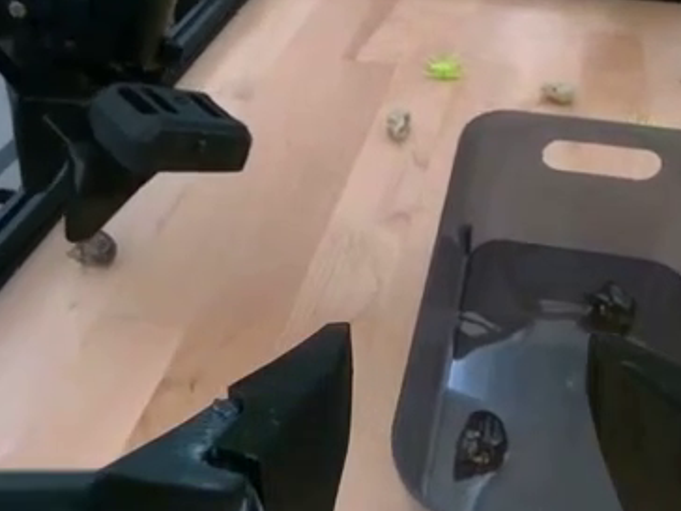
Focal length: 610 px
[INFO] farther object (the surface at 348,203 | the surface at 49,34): the surface at 348,203
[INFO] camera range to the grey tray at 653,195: 29.3 cm
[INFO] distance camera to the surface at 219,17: 53.1 cm
